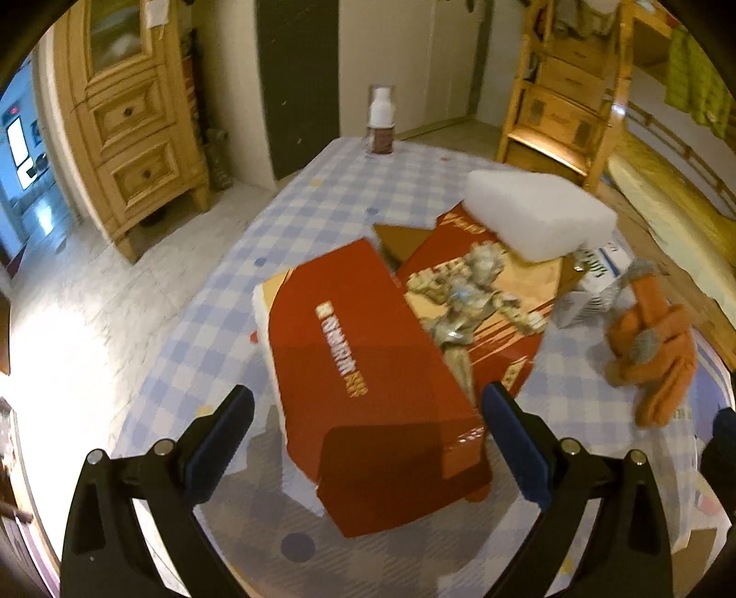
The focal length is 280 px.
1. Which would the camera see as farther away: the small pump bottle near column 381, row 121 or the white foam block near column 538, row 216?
In this photo, of the small pump bottle near column 381, row 121 and the white foam block near column 538, row 216, the more distant one is the small pump bottle.
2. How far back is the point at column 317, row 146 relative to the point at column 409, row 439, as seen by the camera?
The extra depth of the point at column 317, row 146 over the point at column 409, row 439 is 94.4 centimeters.
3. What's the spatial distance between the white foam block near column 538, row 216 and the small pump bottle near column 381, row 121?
The segment joining the white foam block near column 538, row 216 and the small pump bottle near column 381, row 121 has a length of 25.2 centimeters.
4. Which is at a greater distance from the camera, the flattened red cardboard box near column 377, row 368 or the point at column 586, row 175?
In this photo, of the flattened red cardboard box near column 377, row 368 and the point at column 586, row 175, the more distant one is the point at column 586, row 175.
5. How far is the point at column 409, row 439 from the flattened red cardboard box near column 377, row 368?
The flattened red cardboard box near column 377, row 368 lies at a distance from the point at column 409, row 439 of about 3.4 centimeters.
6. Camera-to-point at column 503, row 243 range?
The point at column 503, row 243 lies at roughly 15.1 centimeters from the camera.
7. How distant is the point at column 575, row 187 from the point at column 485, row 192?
The straight-line distance between the point at column 485, row 192 and the point at column 575, row 187 is 8.9 centimeters.
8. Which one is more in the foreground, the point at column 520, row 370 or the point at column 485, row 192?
Comparing the point at column 520, row 370 with the point at column 485, row 192, the nearer to the camera is the point at column 520, row 370.
